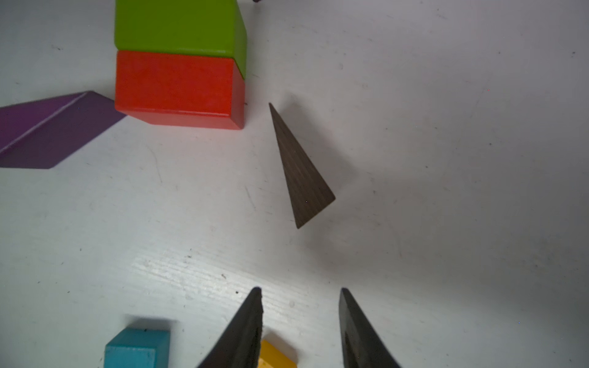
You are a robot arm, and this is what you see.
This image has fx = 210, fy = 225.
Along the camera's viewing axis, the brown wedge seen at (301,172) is 0.119 metres out.
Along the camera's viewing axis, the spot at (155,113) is 0.110 metres out.
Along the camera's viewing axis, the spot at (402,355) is 0.142 metres out.
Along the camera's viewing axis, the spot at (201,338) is 0.135 metres out.
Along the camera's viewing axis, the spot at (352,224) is 0.141 metres out.
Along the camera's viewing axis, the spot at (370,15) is 0.142 metres out.
